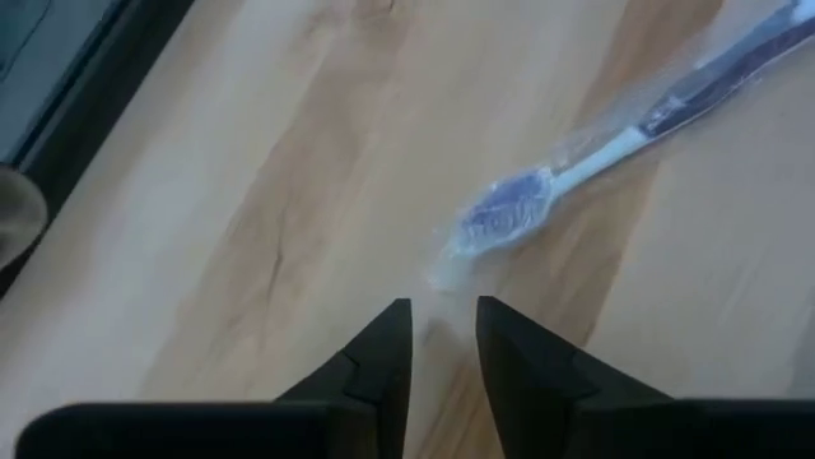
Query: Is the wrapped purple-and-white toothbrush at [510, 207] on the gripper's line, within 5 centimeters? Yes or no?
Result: yes
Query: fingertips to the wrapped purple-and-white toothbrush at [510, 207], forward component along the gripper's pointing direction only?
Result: Something like 25 millimeters.
